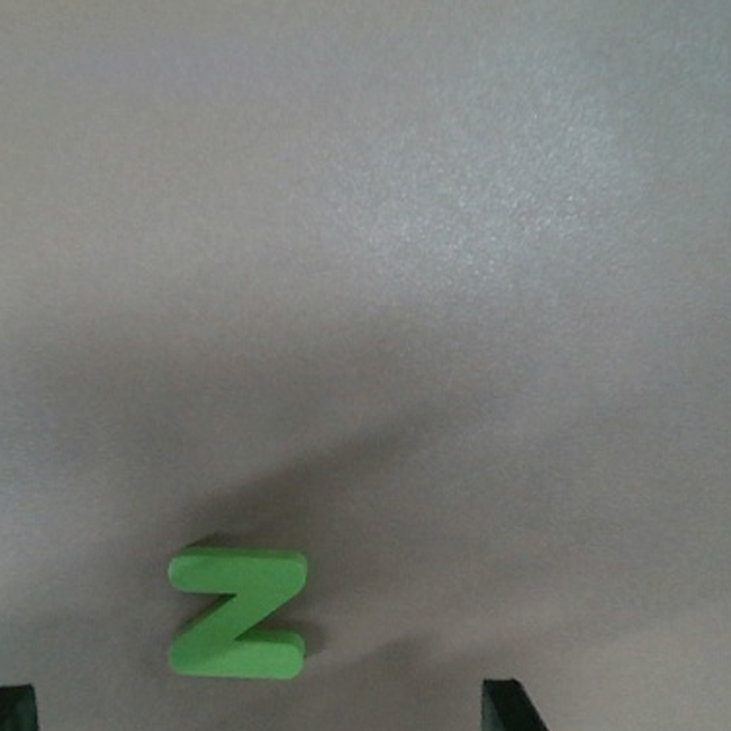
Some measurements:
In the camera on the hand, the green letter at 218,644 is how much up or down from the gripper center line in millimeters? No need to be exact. up: 5
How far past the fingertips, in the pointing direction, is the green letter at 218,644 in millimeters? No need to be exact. 15
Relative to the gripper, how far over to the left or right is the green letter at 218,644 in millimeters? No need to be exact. left: 11
